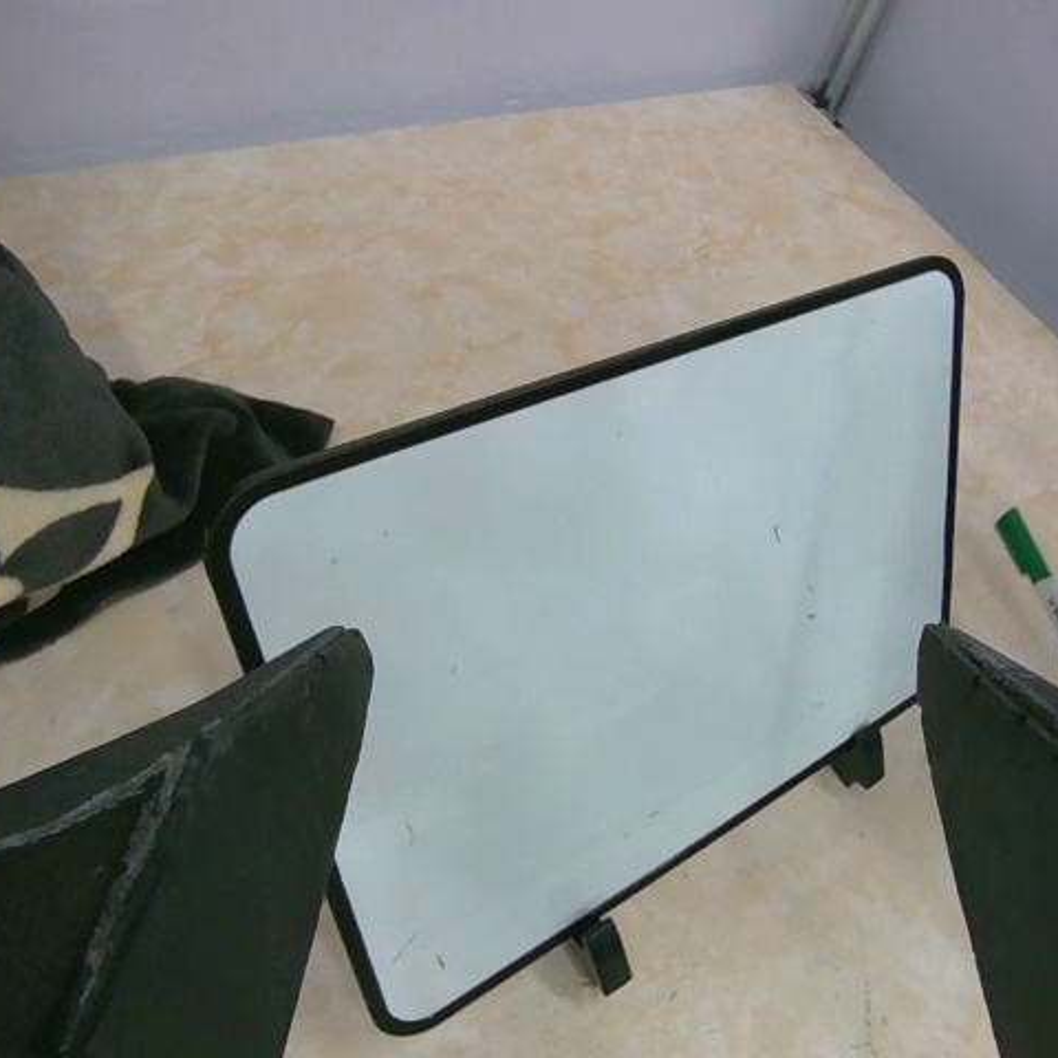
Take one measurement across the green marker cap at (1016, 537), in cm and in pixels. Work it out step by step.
True span ≈ 4.4 cm
Edges: (1004, 514), (1039, 580)
Apparent span = √((1039 − 1004)² + (580 − 514)²) = 75 px
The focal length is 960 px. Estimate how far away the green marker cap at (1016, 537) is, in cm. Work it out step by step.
Distance = focal length × true span ÷ apparent span = 960 × 4.4 ÷ 75 = 56.3 cm
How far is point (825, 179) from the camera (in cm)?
77.9
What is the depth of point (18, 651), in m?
0.38
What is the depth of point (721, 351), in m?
0.32
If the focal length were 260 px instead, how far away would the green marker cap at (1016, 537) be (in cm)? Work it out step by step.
Distance = focal length × true span ÷ apparent span = 260 × 4.4 ÷ 75 = 15.3 cm
